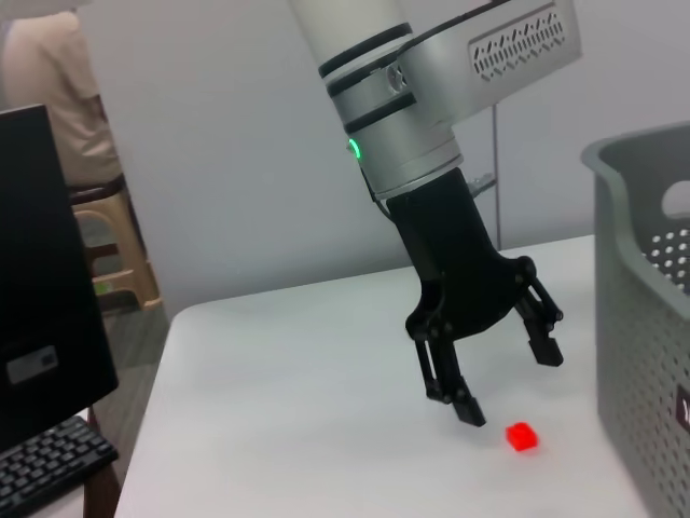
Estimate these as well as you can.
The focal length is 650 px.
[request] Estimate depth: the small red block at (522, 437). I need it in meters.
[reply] That's 0.447 meters.
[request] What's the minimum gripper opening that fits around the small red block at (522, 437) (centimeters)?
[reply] Looks like 1.8 centimeters.
